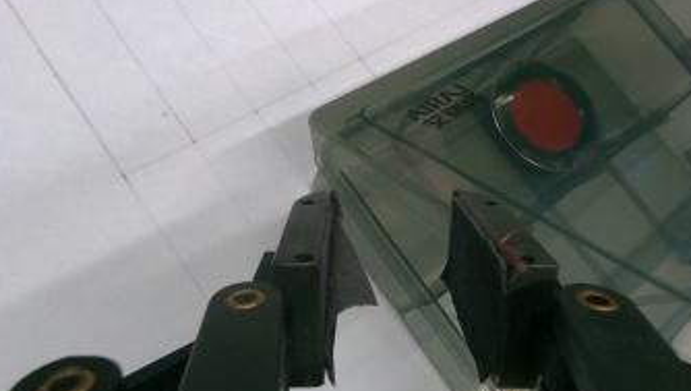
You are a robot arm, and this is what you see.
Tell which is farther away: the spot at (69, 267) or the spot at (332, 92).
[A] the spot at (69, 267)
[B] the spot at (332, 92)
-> [B]
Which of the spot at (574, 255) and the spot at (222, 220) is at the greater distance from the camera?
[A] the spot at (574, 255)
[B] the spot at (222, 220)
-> [A]
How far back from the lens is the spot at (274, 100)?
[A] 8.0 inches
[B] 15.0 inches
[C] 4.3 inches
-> [A]
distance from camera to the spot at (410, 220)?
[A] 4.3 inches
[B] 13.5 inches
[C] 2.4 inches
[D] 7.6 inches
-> [D]
